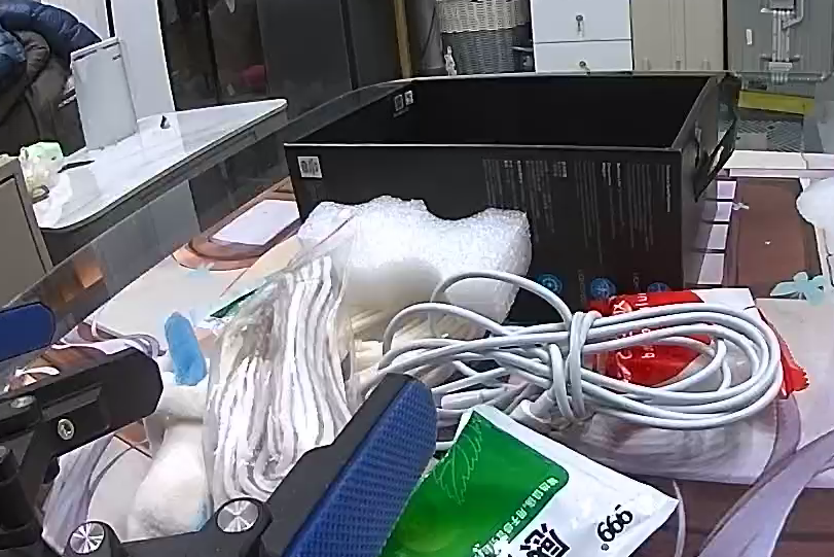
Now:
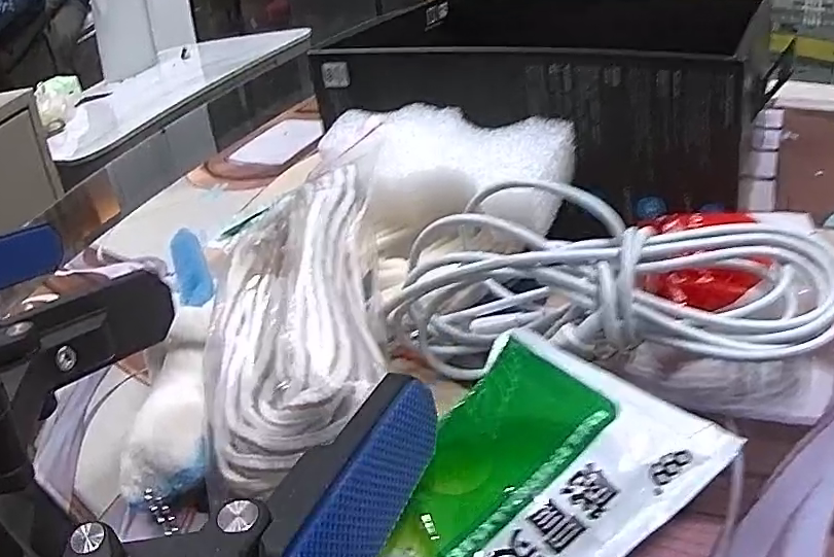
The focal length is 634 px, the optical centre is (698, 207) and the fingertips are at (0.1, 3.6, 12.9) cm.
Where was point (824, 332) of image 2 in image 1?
[756, 400]
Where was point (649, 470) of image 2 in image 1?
[596, 528]
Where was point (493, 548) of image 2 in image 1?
out of view
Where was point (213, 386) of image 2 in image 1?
[211, 460]
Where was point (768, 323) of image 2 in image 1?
[705, 395]
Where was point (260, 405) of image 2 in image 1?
[255, 475]
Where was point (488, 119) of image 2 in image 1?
[450, 211]
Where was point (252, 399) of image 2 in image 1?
[247, 471]
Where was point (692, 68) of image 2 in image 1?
[633, 160]
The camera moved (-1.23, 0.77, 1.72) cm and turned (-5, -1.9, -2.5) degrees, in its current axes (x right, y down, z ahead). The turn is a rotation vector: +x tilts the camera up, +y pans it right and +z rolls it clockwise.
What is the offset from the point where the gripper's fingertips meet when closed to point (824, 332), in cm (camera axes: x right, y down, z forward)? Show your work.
Match in image 1: (756, 400)
Lens distortion: small
Without the rotation = (756, 400) rotated by (5, 1.9, 2.5) degrees = (769, 344)
Disparity in x = 769 - 824 = -55 px
Pixels from centre = 769 - 698 = 71 px
Depth = (focal length * move right - pixels from centre * move ahead) / disparity = (634 * (-1.23) - 71 * 1.72) / (-55) = (-779.82 - 122.12) / (-55) = -901.94 / (-55) = 16.4 cm
Right of the camera ~ 3.4 cm
Down from the camera ~ 3.3 cm
Offset = (right, down, depth) - fingertips = (3.4, 3.3, 16.4) - (0.1, 3.6, 12.9) = (3.3, -0.3, 3.5) cm
Between the fingers? no
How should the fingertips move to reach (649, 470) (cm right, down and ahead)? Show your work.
Match in image 1: (596, 528)
Lens distortion: too large to triangulate
Depth by eye ~ 12.3 cm
Right of the camera ~ -1.0 cm
Down from the camera ~ 5.4 cm
Offset = (right, down, depth) - fingertips = (-1.0, 5.4, 12.3) - (0.1, 3.6, 12.9) = (-1.1, 1.8, -0.6) cm
Between the fingers? maybe
